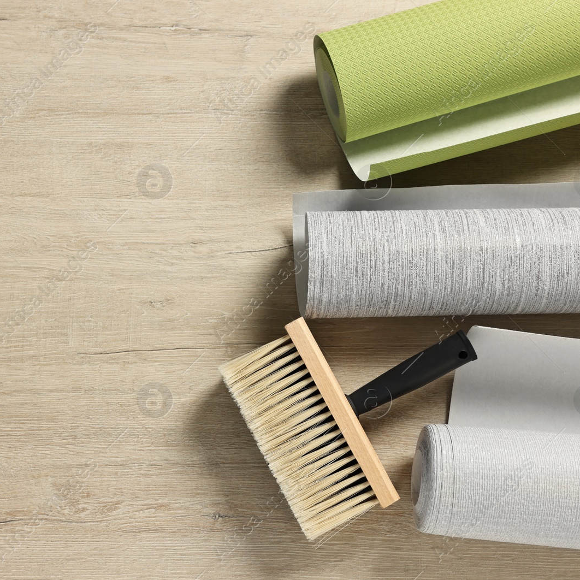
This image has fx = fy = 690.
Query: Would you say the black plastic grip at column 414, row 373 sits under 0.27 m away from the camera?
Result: no
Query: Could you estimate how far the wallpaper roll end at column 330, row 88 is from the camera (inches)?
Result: 21.3 in
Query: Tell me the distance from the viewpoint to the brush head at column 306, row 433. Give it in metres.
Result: 0.507 m
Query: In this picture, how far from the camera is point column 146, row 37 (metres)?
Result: 0.573 m
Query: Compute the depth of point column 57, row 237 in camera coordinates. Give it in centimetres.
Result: 55.8 cm
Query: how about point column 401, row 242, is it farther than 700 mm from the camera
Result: no
